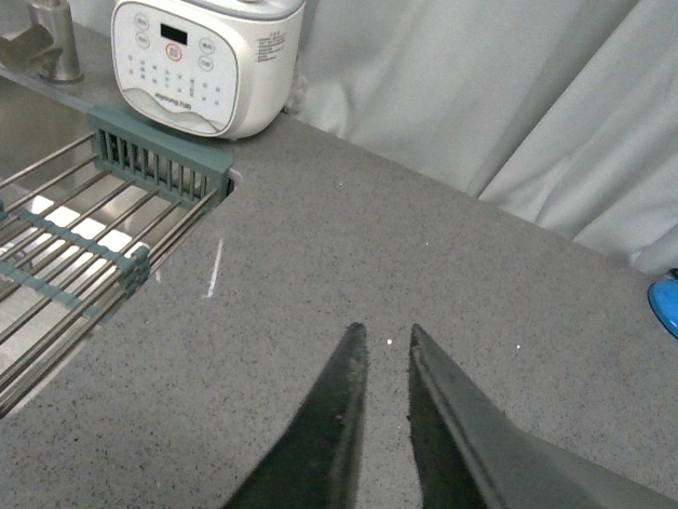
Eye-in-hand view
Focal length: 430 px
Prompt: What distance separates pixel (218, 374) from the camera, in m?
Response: 0.355

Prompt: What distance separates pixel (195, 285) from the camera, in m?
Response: 0.410

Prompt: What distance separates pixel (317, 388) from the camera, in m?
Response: 0.076

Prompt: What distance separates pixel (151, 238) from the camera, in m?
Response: 0.527

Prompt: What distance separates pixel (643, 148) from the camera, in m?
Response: 0.558

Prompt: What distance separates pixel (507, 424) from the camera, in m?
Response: 0.069

